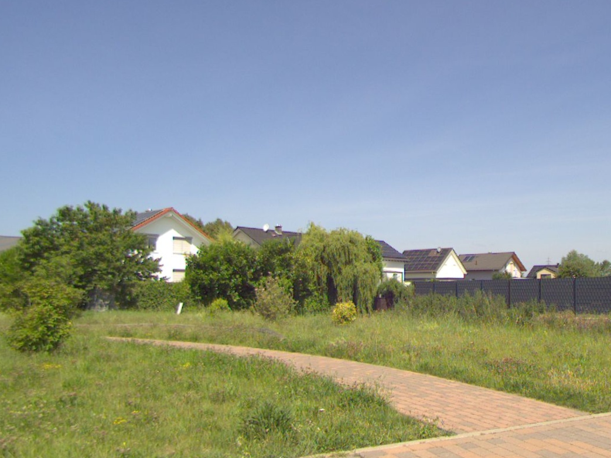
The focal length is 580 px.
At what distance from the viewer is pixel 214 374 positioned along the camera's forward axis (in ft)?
29.8

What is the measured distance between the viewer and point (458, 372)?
8459 millimetres

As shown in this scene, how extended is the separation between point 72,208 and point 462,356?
30670 mm

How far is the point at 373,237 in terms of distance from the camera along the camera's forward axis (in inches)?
1868

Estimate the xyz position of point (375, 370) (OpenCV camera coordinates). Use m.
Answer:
(1.13, 2.19, 9.13)

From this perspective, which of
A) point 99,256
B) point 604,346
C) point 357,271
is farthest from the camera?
point 357,271

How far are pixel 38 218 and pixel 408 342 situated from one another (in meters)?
29.6

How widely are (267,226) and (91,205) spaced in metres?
33.8

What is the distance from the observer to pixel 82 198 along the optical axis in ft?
126

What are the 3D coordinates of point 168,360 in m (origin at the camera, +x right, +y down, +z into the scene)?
(-2.41, 2.28, 10.76)

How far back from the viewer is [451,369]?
8625mm

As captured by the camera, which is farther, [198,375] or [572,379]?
[198,375]

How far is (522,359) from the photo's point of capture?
8.36 meters

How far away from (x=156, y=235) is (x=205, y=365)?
1756 inches

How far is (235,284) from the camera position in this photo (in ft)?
132

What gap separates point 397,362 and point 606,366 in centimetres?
347

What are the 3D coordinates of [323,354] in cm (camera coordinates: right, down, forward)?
(38, 243, 1158)

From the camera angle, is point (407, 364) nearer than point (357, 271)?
Yes

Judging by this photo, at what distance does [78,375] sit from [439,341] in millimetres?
7089

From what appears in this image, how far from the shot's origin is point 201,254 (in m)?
38.6

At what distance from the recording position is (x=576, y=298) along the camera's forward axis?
102 ft

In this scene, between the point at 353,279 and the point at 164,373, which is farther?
the point at 353,279

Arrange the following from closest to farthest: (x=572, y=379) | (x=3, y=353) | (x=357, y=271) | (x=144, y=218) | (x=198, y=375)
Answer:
(x=572, y=379), (x=198, y=375), (x=3, y=353), (x=357, y=271), (x=144, y=218)
